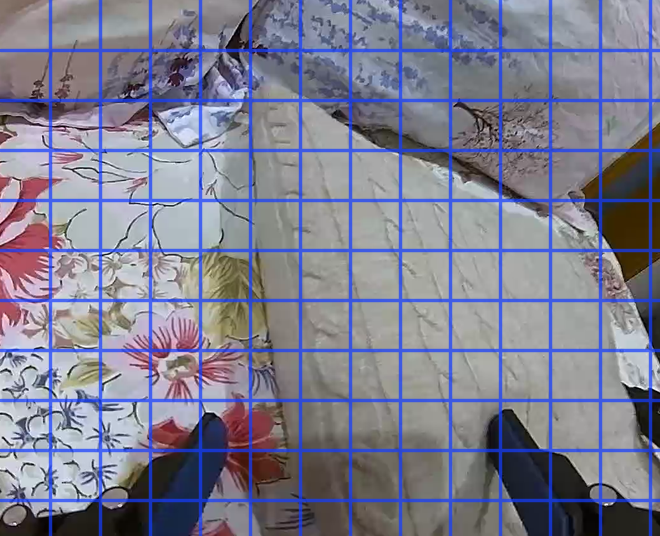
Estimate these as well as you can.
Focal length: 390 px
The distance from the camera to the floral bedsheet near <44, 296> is 11 centimeters.
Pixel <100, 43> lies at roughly 13 centimeters from the camera.
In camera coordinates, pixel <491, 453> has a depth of 11 centimeters.
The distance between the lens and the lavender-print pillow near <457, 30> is 21 centimeters.
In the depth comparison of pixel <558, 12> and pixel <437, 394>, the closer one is pixel <437, 394>.
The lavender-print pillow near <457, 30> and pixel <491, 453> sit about 24 centimeters from each other.
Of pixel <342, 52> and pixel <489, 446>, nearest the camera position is pixel <489, 446>.
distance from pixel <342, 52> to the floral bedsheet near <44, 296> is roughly 20 centimeters
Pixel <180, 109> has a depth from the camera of 19 centimeters.
